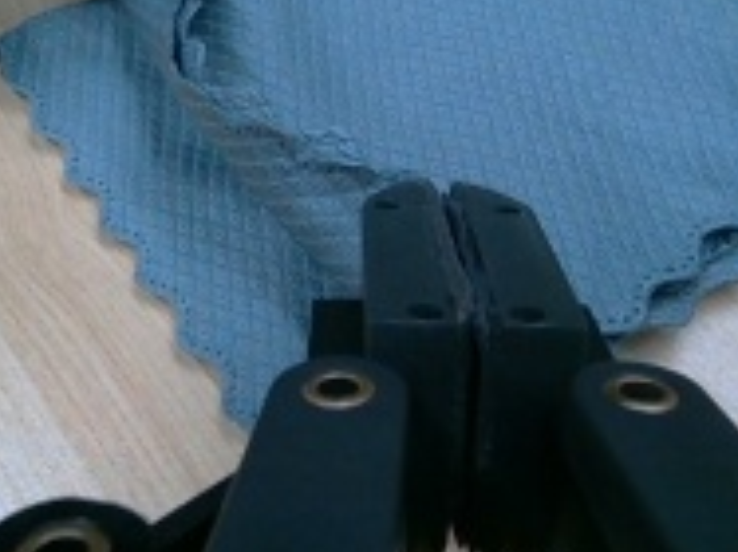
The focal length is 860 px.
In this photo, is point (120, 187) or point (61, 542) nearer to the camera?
point (61, 542)

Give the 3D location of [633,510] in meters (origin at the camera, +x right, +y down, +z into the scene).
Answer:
(0.018, 0.016, 0.060)

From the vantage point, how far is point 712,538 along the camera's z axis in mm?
56

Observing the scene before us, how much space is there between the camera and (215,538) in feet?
0.18

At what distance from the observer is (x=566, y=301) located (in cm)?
7.8

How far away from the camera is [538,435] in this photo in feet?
0.25

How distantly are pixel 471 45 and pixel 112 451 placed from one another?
94 millimetres

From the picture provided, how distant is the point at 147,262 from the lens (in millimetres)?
136

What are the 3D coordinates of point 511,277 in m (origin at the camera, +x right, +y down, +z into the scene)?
(0.014, 0.000, 0.082)

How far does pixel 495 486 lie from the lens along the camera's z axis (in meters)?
0.08

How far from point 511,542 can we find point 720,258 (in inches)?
2.62

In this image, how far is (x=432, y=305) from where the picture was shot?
7.9 cm

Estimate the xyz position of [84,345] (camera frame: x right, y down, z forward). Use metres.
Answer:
(-0.044, 0.011, 0.133)

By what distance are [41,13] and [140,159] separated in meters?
0.05

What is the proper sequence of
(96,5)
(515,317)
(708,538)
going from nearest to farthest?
(708,538) → (515,317) → (96,5)

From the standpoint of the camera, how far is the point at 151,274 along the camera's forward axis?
0.14 meters

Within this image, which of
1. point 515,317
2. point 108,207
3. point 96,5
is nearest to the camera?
point 515,317

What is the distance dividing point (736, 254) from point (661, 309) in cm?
2.1

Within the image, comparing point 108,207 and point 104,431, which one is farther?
point 108,207

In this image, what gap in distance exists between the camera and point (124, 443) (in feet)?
0.41

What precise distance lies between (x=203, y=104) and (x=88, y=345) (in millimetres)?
42

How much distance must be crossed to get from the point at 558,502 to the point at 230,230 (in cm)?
7.3
